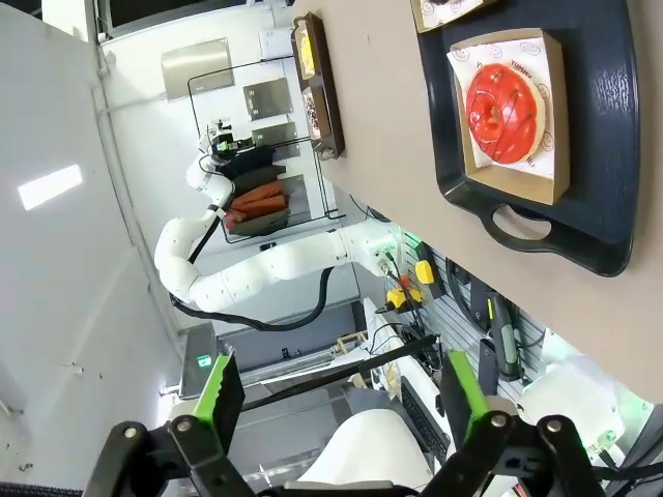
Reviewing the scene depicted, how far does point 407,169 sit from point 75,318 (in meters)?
2.54

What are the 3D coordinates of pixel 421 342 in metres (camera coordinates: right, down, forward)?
(0.205, 0.197, 0.843)

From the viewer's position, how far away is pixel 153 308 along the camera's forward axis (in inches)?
149.34

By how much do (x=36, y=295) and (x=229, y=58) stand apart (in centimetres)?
303.9

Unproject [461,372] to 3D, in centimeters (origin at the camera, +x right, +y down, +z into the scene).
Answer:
(4.3, 3.9, 11.8)

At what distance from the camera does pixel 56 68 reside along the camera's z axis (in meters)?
2.21

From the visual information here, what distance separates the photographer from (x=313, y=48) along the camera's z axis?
2.638 feet

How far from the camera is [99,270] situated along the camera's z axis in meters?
2.72

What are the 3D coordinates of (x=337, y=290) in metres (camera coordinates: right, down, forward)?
(0.058, 0.420, 4.796)

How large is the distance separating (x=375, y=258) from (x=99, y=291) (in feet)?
8.30

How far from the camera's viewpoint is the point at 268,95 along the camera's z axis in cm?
384.3

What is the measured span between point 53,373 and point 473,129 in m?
2.44

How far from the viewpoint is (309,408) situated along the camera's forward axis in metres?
3.84

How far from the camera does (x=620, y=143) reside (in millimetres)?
216

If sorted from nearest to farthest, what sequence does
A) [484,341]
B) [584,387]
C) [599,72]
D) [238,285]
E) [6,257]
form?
[599,72]
[584,387]
[484,341]
[238,285]
[6,257]

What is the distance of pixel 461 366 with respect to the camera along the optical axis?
12.1 cm

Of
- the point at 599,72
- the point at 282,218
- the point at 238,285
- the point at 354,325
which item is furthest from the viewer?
the point at 354,325

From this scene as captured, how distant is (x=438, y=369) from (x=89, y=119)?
3.59 m

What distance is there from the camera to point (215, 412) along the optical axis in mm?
101

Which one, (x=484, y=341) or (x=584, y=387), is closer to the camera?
(x=584, y=387)

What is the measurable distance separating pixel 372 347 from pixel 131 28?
4022 mm

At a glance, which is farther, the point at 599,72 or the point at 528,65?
the point at 528,65

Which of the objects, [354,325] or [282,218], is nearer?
[282,218]
